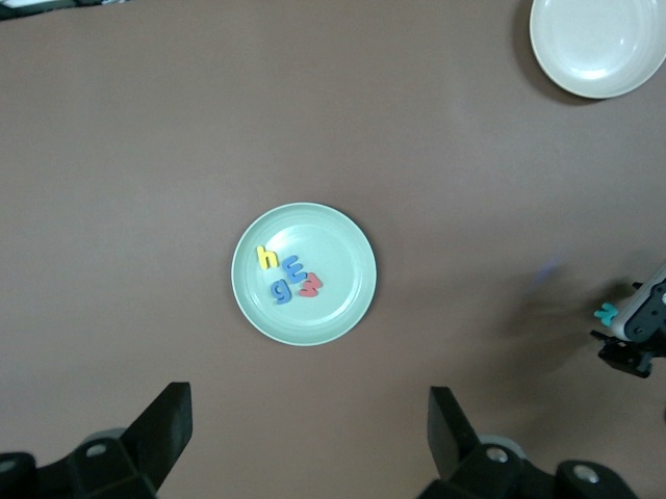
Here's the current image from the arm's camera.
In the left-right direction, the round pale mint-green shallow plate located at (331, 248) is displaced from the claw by 0.3 centimetres to the right.
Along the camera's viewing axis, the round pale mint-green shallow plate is 57.4 centimetres out.
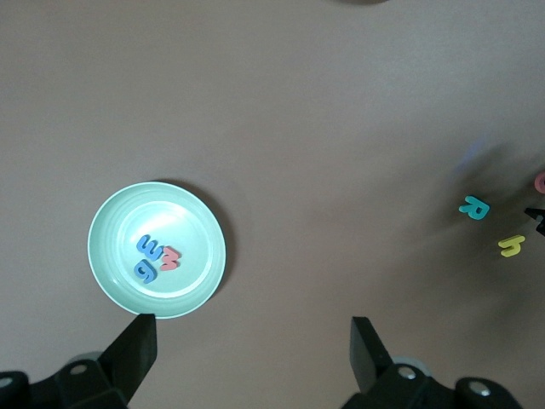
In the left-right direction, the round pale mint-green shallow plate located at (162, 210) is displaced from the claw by 15.3 centimetres to the left.
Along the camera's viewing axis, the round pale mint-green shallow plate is 47.6 centimetres out.
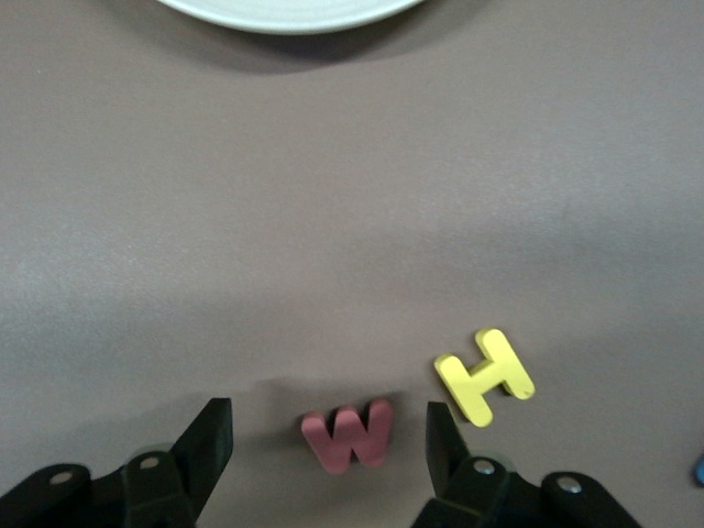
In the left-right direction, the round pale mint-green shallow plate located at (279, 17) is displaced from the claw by 1.7 centimetres to the left.
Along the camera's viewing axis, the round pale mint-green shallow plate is 15.4 centimetres out.
